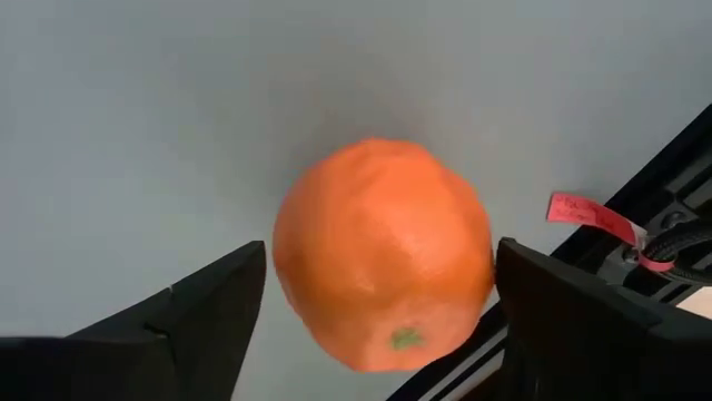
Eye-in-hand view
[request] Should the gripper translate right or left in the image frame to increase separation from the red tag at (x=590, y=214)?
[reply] left
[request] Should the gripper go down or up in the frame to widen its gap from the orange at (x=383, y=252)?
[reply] down
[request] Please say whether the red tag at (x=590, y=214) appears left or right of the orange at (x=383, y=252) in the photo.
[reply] right
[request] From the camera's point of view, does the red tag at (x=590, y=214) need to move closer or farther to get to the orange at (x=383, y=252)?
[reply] closer
